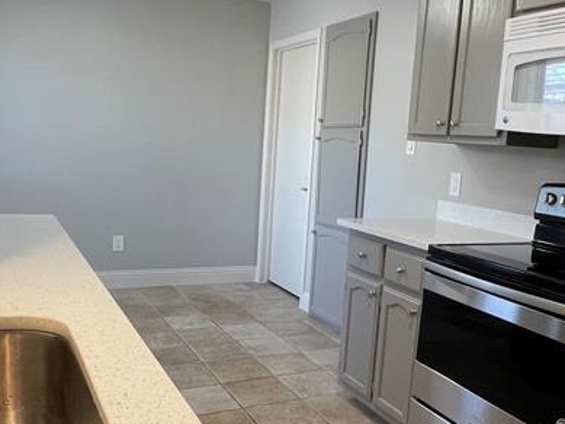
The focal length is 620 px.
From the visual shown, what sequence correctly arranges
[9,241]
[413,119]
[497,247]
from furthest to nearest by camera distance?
[413,119] > [497,247] > [9,241]

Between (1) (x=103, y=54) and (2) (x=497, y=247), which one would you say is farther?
(1) (x=103, y=54)

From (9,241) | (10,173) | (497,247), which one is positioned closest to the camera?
(9,241)

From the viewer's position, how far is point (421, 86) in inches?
115

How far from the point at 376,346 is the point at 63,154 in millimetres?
3053

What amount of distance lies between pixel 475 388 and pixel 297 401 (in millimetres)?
1152

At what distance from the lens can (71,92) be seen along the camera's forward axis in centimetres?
476

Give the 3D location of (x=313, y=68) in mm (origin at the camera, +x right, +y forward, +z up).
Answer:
(251, 4798, 1080)

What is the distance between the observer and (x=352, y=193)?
4.15m

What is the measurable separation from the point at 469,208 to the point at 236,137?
2.72 metres

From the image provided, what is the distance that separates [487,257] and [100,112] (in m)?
3.57

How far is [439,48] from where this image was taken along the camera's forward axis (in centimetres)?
282

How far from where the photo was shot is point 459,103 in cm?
268

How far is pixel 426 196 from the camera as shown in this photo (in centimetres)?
340

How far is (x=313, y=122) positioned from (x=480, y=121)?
2311mm

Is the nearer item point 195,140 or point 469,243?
point 469,243

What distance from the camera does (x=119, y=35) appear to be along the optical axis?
191 inches

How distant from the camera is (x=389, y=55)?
3.79 meters

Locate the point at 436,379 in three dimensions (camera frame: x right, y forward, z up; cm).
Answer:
(59, 230, -64)

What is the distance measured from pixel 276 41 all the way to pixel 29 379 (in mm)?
4460

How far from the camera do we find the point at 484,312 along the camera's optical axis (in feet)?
6.67

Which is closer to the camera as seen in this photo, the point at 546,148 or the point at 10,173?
the point at 546,148

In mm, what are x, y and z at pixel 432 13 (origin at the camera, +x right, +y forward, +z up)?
(703, 2891, 913)
